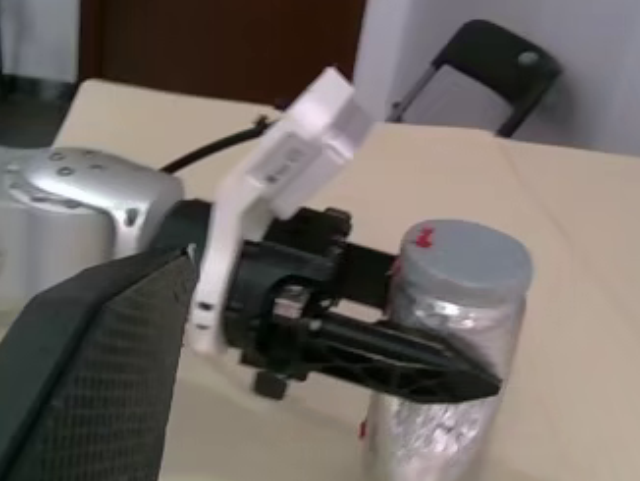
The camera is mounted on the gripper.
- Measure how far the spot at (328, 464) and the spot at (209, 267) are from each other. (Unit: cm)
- 12.0 cm
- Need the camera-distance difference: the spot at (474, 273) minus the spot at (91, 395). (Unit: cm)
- 20.7 cm
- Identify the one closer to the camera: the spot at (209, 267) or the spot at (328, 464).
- The spot at (209, 267)
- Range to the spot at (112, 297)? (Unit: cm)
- 7.9 cm
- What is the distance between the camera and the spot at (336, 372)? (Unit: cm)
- 28.8 cm
